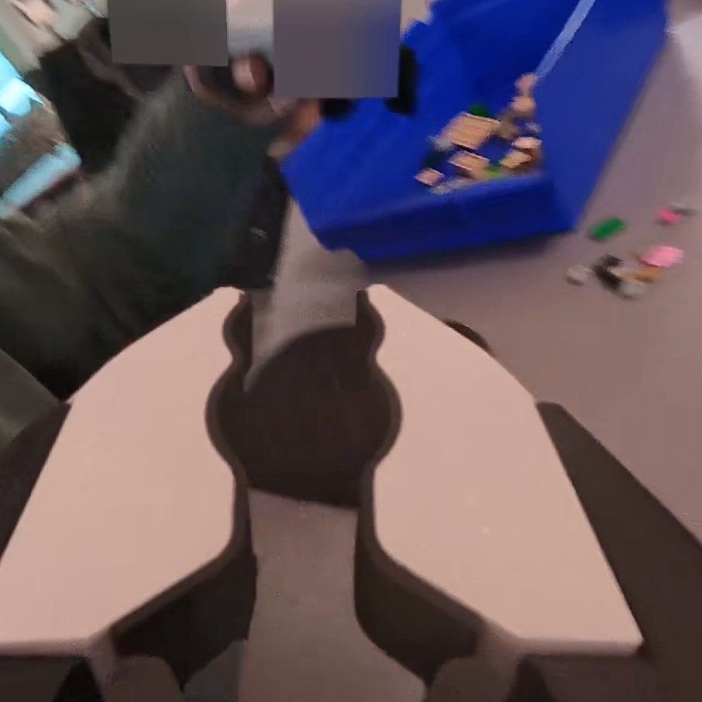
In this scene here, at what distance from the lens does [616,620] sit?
68 mm

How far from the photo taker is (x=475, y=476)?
0.084 metres

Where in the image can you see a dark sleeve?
(171,187)

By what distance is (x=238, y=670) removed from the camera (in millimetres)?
294

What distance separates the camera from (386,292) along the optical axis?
124 mm

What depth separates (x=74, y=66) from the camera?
1.220m

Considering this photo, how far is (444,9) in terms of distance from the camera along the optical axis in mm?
609

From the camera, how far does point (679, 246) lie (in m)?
0.347

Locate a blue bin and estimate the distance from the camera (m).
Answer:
(470, 211), 0.414 m

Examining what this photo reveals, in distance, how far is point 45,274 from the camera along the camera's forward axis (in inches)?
16.06
